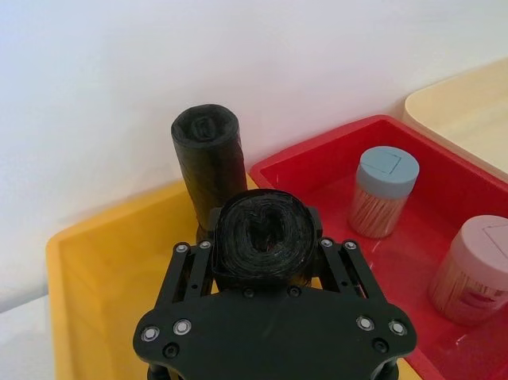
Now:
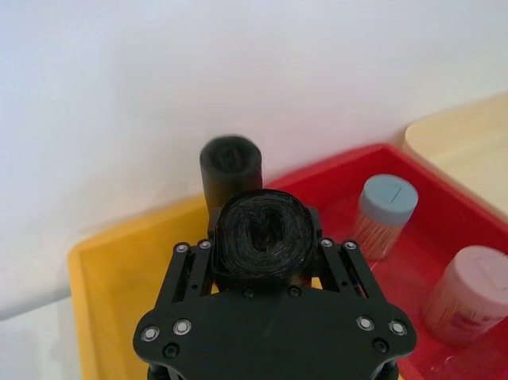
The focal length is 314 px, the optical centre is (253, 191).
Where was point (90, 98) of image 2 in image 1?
[49, 71]
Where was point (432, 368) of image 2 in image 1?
[443, 351]
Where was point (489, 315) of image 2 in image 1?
[502, 289]
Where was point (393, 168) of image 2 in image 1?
[392, 140]
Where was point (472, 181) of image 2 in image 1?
[479, 152]
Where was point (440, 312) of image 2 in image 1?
[447, 289]
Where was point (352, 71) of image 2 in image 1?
[342, 33]
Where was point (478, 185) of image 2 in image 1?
[486, 155]
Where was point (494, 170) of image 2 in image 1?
[502, 139]
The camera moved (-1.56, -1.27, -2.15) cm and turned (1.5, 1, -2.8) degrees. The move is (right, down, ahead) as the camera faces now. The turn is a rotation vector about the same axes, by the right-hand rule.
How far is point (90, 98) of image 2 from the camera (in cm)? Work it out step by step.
Match in image 1: (49, 71)
Lens distortion: small
Corrected for the turn = (49, 71) rotated by (-1.5, -1, 2.8) degrees = (49, 69)
Shift in x = 49 − 90 = -41 px
Pixels from centre = 49 − 253 = -204 px
Depth = (focal length × move right − pixels from centre × move ahead) / shift = (314 × (-1.56) − (-204) × (-2.15)) / (-41) = (-489.84 − 438.6) / (-41) = -928.44 / (-41) = 22.6 cm
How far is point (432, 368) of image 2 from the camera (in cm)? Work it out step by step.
Match in image 1: (443, 351)
Lens distortion: small
Corrected for the turn = (443, 351) rotated by (-1.5, -1, 2.8) degrees = (430, 369)
Shift in x = 430 − 432 = -2 px, too small to triangulate
Depth ≈ 26.5 cm
